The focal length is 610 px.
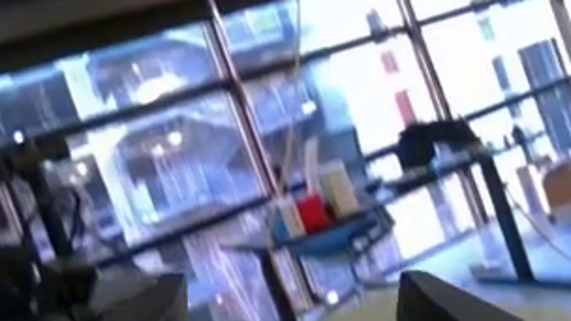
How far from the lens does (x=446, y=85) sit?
4.493m

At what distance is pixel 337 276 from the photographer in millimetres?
3908

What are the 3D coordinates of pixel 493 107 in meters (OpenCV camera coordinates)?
(1.506, -0.378, 4.569)

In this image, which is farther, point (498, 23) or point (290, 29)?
point (498, 23)

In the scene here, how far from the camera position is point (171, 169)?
3.778 meters

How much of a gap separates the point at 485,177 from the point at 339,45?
1.451m

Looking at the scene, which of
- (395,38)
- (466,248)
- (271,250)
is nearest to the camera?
(271,250)

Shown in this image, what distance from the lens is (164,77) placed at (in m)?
3.839

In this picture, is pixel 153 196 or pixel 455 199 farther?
pixel 455 199

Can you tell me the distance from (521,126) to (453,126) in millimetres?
1508

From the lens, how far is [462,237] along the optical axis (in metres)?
4.209

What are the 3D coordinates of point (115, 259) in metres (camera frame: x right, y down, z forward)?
(-1.031, 0.603, 3.599)

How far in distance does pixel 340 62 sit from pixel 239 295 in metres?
1.722

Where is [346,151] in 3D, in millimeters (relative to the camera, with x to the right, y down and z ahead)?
(406, -60, 4166)

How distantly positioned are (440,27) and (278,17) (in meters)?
1.226

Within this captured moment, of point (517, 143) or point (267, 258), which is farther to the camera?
point (517, 143)

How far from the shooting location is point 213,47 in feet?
12.997

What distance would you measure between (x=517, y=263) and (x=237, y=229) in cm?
165.6

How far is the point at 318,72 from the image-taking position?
418.9cm

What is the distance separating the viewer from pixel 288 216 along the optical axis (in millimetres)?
2631

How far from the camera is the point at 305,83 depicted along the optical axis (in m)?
4.141

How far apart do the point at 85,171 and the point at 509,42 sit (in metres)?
3.212

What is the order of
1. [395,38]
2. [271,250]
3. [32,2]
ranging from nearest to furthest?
[271,250]
[32,2]
[395,38]
